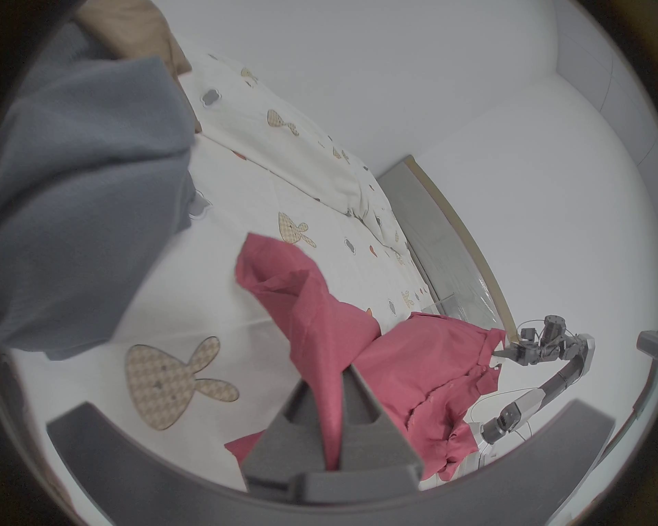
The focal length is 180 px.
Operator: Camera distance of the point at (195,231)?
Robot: 6.1in
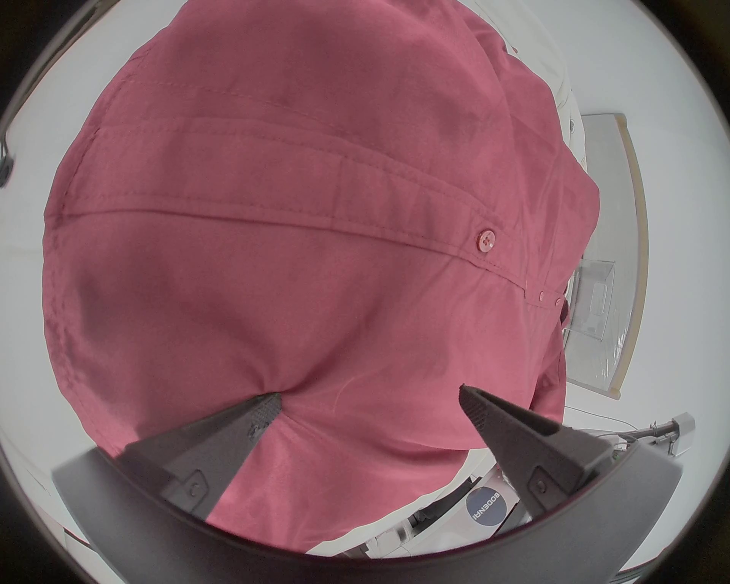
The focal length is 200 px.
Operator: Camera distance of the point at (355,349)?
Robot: 3.4in
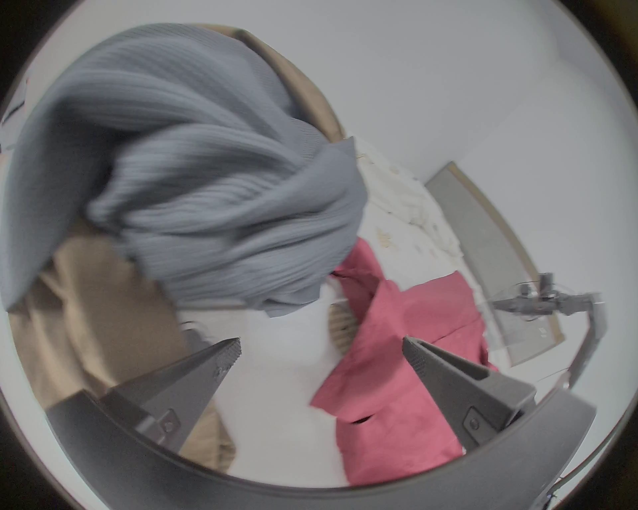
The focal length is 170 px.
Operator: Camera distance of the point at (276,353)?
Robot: 5.2in
